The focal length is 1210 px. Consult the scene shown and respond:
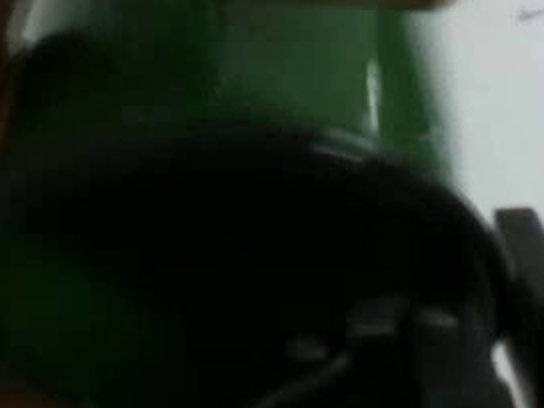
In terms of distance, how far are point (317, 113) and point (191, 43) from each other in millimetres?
20

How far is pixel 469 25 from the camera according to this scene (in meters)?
0.393

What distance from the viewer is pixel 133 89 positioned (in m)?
0.164

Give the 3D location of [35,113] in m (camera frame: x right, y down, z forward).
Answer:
(-0.034, -0.013, 0.174)

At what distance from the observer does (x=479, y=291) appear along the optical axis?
6.92 inches

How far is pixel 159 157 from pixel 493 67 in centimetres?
24.7

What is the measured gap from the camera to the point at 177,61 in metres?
0.163

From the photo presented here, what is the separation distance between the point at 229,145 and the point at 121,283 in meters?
0.063

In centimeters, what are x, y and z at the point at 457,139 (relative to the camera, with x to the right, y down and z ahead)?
(5.6, -2.0, 36.7)

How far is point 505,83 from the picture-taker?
1.268 ft

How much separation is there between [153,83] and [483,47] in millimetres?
245

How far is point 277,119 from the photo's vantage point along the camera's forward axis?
0.159 m

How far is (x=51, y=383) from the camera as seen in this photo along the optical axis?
204mm

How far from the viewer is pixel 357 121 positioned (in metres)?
0.163

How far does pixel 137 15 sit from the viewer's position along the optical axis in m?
0.166

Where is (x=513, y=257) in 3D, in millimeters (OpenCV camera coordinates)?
(35, 8, 176)
